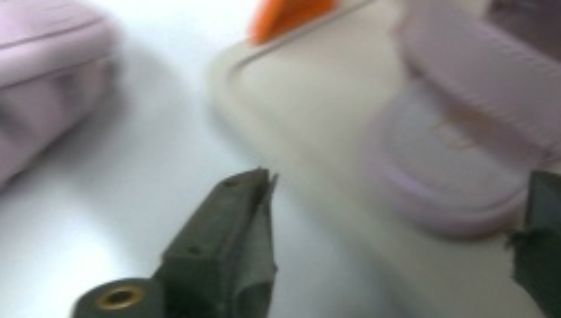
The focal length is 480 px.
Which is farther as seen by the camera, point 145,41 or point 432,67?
point 145,41

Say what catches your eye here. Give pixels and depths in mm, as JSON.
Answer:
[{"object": "shelved sandal", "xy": [522, 94], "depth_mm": 105}]

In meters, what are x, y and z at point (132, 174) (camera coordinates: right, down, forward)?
(-0.047, 0.005, 0.164)

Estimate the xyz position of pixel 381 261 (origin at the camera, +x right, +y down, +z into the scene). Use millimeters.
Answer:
(29, 29, 134)

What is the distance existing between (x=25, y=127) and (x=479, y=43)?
0.121m

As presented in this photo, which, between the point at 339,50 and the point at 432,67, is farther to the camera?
the point at 339,50

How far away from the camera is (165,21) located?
21.5 centimetres

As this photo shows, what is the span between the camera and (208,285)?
0.227 feet

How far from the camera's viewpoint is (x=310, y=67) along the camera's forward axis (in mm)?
184

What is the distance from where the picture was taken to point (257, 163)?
0.546 ft

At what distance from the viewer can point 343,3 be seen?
8.23 inches

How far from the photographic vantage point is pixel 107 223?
0.153 meters

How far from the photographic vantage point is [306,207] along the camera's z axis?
6.07 inches

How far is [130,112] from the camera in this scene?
182 millimetres

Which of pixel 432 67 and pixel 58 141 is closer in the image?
pixel 432 67

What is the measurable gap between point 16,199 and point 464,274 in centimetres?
13.6

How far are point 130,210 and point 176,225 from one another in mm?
16

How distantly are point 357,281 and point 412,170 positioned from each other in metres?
0.036
